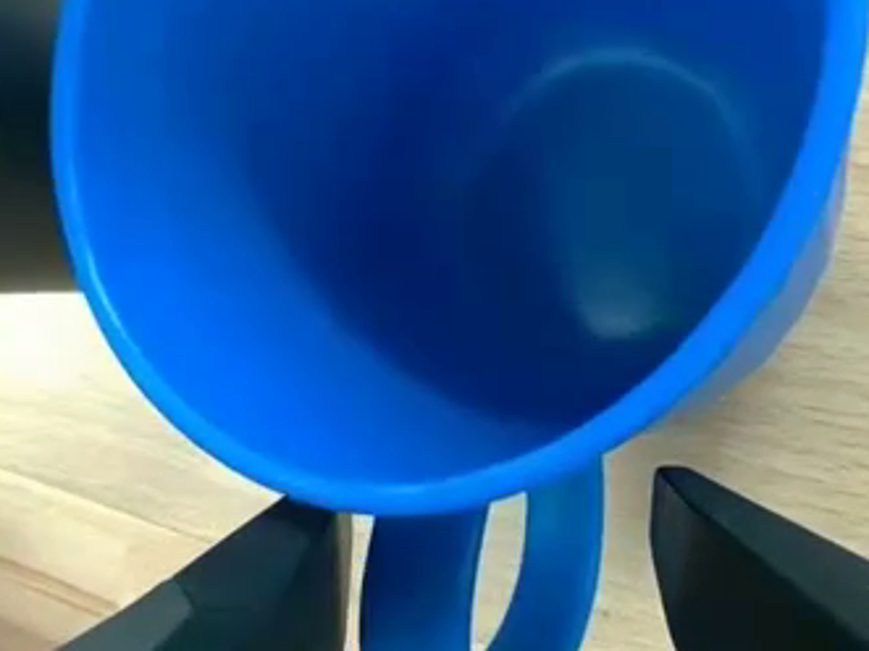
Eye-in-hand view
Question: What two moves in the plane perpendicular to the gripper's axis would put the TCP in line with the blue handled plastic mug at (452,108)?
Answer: left: 0.006 m / up: 0.045 m

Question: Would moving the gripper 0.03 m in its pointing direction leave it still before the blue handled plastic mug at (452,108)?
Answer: yes

